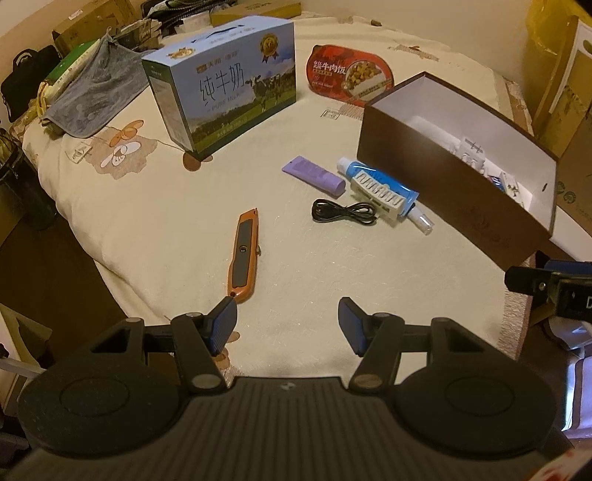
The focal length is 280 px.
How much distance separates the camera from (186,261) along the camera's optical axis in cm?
37.9

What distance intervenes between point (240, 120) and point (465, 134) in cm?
47.5

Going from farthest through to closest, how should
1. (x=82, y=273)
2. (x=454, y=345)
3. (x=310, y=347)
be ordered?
(x=82, y=273) > (x=310, y=347) > (x=454, y=345)

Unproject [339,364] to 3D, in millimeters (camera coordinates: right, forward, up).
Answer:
(62, 298, -152)

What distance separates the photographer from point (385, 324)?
0.312ft

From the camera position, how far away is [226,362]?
302 mm

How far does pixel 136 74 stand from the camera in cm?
75.0

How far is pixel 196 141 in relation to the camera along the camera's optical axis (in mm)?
451

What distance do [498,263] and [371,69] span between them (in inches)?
18.09

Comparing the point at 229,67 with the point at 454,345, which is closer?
the point at 454,345

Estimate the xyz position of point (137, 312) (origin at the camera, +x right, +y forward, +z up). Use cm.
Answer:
(-22.8, 36.3, -11.7)

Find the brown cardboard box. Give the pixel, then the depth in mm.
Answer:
(444, 192), 363 mm

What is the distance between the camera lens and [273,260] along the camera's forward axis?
1.229 ft

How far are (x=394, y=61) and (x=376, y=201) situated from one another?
0.663m

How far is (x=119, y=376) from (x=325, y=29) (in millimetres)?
1170

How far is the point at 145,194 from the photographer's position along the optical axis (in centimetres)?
45.5

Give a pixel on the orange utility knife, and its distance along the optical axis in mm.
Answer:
(243, 255), 360 mm

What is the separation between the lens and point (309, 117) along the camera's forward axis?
54.7 centimetres

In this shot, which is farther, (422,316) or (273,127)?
(273,127)

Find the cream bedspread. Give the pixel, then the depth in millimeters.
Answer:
(155,207), 436 millimeters
